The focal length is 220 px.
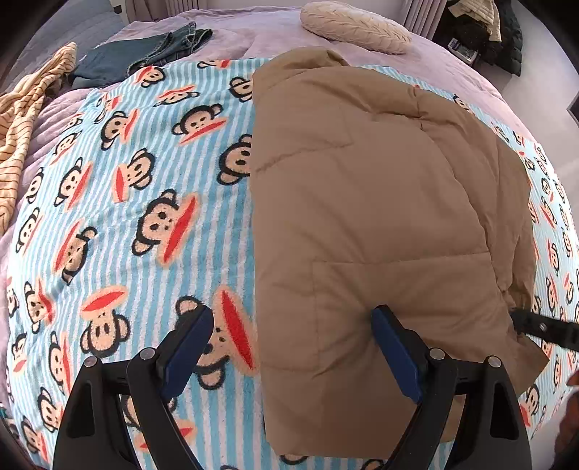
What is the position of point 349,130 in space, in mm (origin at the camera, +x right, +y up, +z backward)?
(37, 75, -127)

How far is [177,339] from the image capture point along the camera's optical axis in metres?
0.075

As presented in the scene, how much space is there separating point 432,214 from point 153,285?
0.226m

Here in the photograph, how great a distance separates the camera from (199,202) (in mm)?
209

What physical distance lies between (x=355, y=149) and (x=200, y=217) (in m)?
0.154

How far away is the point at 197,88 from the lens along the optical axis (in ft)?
0.904

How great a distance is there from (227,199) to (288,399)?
182 mm

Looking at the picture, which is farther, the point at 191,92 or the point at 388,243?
the point at 191,92

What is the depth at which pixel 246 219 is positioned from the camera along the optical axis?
207 millimetres

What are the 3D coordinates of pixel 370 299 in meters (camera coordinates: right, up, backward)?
(0.042, -0.028, -0.111)

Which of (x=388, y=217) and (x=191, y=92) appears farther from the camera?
(x=191, y=92)

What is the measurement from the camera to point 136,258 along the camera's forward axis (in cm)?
18.4

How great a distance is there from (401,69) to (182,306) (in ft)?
2.137

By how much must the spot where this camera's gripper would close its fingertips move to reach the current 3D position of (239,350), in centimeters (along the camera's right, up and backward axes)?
(-4.1, -4.8, -3.1)

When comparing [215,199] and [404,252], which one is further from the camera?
[215,199]

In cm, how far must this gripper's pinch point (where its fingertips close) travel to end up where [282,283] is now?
2.0

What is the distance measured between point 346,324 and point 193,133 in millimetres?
282

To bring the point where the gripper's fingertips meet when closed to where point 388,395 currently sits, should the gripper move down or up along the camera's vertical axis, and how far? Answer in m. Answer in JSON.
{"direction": "down", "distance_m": 0.047}

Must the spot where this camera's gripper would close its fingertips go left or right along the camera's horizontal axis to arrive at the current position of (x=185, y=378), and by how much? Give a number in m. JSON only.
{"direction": "left", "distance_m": 0.040}

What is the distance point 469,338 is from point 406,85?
0.201 meters

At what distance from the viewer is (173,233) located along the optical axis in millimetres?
196

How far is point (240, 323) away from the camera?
0.170 meters

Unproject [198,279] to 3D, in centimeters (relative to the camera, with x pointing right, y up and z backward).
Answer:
(-8.1, -2.8, -18.3)

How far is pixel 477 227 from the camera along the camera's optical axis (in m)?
0.104

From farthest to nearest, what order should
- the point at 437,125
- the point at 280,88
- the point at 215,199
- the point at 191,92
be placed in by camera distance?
1. the point at 191,92
2. the point at 215,199
3. the point at 280,88
4. the point at 437,125

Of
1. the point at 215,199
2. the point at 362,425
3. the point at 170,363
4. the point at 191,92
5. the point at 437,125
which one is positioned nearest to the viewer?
the point at 170,363

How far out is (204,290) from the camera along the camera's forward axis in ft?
0.591
